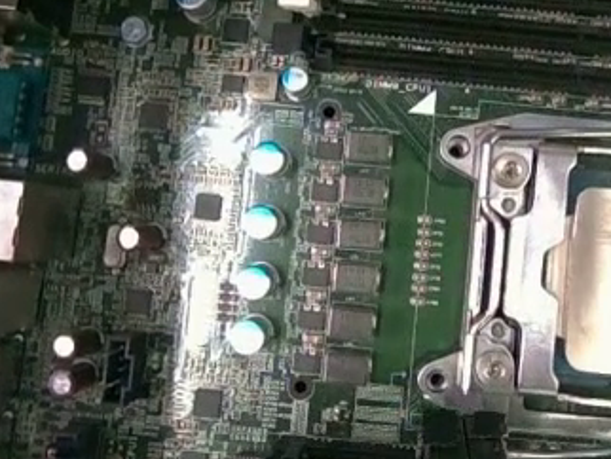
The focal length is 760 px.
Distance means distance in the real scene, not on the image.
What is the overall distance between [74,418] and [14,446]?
1.5 cm

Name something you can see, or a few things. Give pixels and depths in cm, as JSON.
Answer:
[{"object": "silvery cpu cover", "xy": [518, 260], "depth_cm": 17.2}]

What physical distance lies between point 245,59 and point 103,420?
0.092 m

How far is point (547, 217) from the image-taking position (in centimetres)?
17.0

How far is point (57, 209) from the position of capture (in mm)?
183

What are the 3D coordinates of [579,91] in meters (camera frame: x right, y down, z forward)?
(0.067, -0.033, 0.175)

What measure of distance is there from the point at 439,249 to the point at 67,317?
0.090 m

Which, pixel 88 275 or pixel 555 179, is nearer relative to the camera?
pixel 555 179

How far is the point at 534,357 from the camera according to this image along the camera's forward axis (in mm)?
171

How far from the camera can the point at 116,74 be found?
0.190 meters

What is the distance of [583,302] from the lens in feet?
0.553

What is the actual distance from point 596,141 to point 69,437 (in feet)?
0.454

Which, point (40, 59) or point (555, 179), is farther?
point (40, 59)

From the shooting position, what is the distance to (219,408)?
18.6 centimetres

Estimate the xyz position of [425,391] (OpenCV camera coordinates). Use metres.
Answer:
(0.029, 0.038, 0.179)

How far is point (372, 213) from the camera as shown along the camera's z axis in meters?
0.180

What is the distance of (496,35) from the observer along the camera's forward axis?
177 millimetres
